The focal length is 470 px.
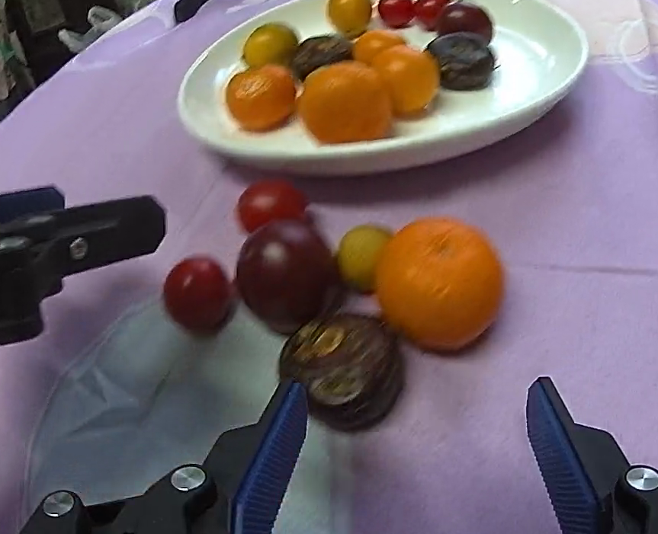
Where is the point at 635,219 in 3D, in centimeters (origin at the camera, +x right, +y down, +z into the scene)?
(13.5, -2.2, 17.6)

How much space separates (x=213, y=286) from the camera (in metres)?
0.186

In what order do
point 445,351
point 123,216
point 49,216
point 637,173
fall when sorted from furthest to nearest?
point 637,173 → point 445,351 → point 123,216 → point 49,216

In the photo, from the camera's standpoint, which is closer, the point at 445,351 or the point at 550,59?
the point at 445,351

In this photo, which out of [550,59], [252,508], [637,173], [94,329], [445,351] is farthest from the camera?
[550,59]

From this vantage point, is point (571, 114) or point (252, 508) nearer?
point (252, 508)

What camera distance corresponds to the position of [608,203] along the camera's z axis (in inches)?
7.30

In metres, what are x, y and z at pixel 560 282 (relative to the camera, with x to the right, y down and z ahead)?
(0.090, 0.006, 0.169)

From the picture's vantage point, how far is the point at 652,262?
16.1cm

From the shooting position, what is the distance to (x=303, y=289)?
0.168 m

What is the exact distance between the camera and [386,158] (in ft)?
0.630

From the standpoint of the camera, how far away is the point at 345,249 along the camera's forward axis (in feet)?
0.599

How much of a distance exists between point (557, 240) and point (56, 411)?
0.790 ft

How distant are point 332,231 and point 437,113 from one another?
0.093m

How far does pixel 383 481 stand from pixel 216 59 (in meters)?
0.297

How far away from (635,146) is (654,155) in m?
0.012

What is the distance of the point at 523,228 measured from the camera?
19.0cm

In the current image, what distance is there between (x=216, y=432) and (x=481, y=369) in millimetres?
100

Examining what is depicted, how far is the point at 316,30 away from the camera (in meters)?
0.349

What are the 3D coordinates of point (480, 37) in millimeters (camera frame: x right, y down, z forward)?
(92, -148, 264)

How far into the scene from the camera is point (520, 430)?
0.138 m

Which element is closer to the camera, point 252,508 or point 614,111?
point 252,508

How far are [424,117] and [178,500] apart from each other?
0.224 meters
